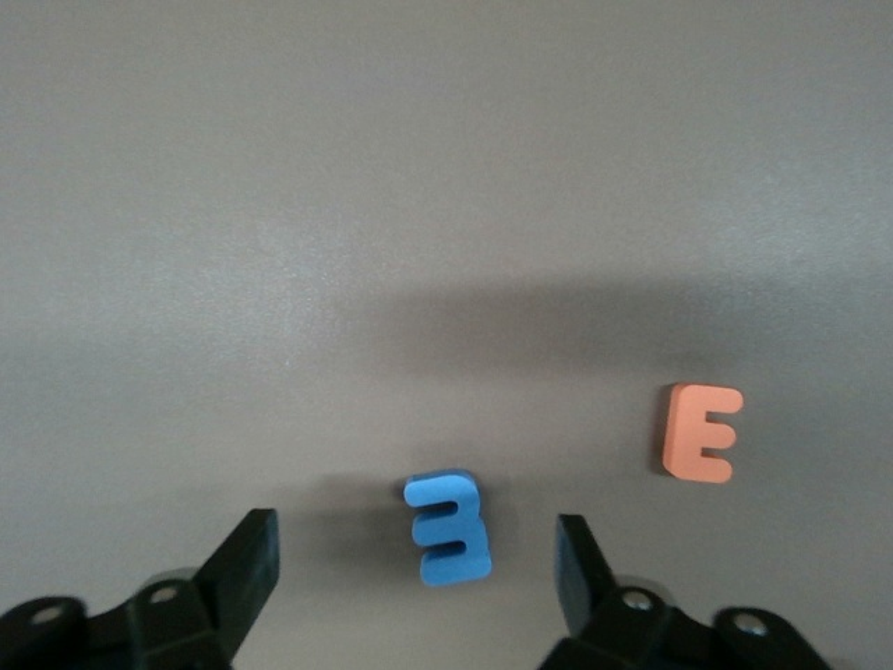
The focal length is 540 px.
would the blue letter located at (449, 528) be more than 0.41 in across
Yes
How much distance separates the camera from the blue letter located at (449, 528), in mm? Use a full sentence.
From where the picture was taken, the blue letter located at (449, 528) is about 180 mm away.
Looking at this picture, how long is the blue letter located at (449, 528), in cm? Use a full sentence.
Measured end to end, the blue letter located at (449, 528) is approximately 3.8 cm.
